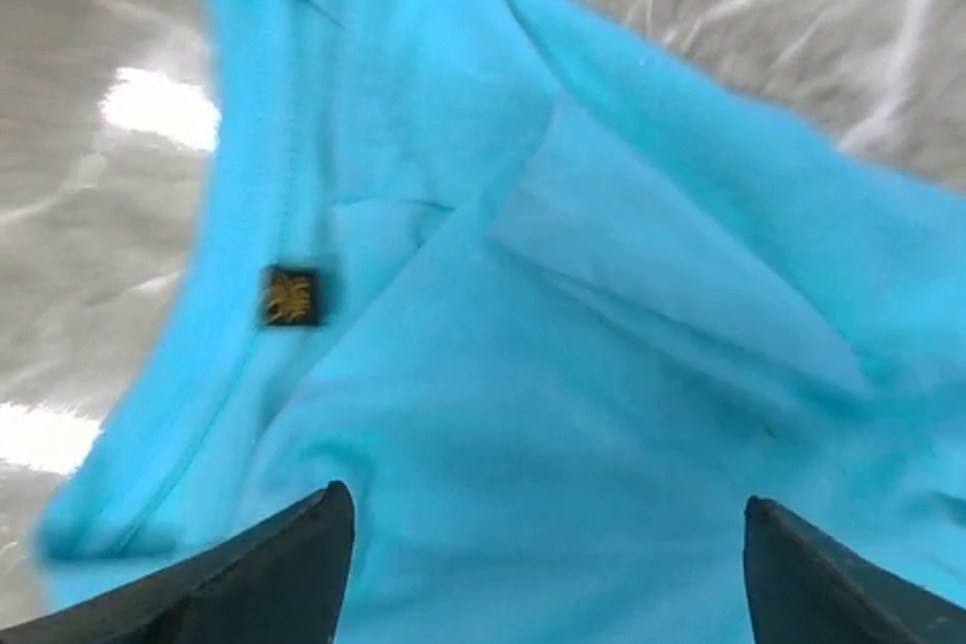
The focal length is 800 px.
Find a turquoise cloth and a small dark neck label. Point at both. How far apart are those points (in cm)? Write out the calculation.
Turquoise cloth: pixel (628, 308), depth ≈ 22.9 cm
Small dark neck label: pixel (292, 290), depth ≈ 20.7 cm
Offset across the image ≈ 8.9 cm
Depth offset = 22.9 - 20.7 = 2.2 cm
Distance = sqrt(offset across the image^2 + depth offset^2) = sqrt(8.9^2 + 2.2^2) = 9.2 cm
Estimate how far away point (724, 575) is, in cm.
25.3
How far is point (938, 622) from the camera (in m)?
0.087
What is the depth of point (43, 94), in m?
0.193
